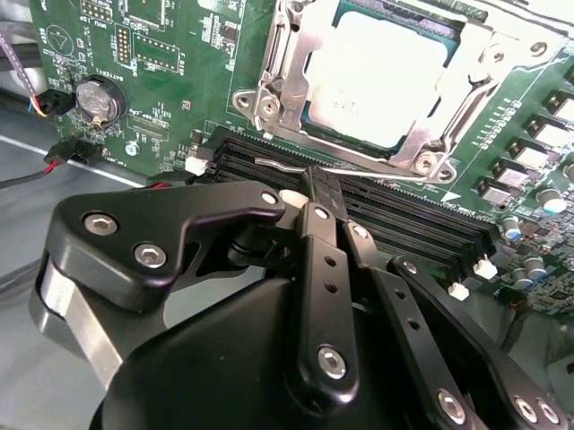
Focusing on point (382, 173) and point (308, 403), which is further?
point (382, 173)

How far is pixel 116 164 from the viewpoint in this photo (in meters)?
0.195

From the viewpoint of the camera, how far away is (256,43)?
5.37 inches

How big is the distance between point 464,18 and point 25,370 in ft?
0.615

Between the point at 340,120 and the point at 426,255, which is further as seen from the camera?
the point at 426,255

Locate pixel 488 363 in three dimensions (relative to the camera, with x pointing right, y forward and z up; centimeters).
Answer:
(4.9, 8.5, -3.6)

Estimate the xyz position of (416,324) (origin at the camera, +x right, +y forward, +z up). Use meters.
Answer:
(0.032, 0.086, -0.027)

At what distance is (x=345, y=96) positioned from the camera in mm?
134

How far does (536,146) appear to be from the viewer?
0.135 metres

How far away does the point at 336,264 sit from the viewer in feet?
0.313

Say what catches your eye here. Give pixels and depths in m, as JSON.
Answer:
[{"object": "cpu cover", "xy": [280, 85], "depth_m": 0.140}]

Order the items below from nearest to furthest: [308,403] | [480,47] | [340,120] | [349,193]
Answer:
[308,403], [480,47], [340,120], [349,193]

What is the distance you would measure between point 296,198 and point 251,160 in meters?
0.045

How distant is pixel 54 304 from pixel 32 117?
0.175m

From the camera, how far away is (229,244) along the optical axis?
0.111 metres

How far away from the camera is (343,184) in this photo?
0.554 ft

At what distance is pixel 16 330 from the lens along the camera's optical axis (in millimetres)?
128

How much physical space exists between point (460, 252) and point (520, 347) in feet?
0.200
